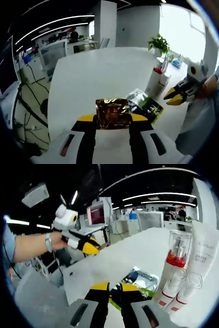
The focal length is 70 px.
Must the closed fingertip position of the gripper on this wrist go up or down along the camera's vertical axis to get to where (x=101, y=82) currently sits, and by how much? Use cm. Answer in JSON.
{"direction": "up", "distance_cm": 4.8}

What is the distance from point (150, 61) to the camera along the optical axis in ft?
2.20

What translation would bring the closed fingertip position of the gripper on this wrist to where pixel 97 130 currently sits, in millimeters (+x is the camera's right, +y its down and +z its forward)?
(-36, 91, 51)

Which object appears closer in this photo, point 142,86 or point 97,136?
point 97,136

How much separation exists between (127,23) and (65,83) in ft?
11.29

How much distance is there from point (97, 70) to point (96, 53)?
47.1cm

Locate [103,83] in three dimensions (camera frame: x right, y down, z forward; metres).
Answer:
(-0.035, 0.007, 0.352)

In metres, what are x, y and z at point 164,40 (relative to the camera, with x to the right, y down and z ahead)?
(0.836, -0.654, 0.754)

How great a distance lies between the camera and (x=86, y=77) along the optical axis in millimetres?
389

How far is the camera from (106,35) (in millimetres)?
2394

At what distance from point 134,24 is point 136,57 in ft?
8.63

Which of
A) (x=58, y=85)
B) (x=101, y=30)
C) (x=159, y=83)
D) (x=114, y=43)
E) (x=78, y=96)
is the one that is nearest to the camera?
(x=159, y=83)

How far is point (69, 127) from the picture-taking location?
0.558 feet

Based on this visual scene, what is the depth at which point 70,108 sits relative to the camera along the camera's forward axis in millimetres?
229

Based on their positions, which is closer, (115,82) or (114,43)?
(115,82)

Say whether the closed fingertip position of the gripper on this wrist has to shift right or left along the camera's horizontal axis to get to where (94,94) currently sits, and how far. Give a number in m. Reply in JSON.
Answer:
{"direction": "left", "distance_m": 0.065}

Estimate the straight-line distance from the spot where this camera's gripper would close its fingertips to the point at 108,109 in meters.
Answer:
0.01

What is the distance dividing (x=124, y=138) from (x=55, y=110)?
0.27 m

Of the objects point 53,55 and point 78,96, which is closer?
point 78,96

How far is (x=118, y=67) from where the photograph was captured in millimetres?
499

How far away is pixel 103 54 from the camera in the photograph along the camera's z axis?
758 millimetres

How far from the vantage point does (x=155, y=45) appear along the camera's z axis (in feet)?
2.86

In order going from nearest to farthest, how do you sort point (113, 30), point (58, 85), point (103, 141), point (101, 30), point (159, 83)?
point (103, 141) < point (159, 83) < point (58, 85) < point (101, 30) < point (113, 30)

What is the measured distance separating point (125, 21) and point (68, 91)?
11.805 ft

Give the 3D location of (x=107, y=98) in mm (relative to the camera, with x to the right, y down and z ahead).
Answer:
(-14, 62, 279)

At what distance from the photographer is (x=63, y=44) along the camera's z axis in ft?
2.42

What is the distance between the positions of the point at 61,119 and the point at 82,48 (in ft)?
11.85
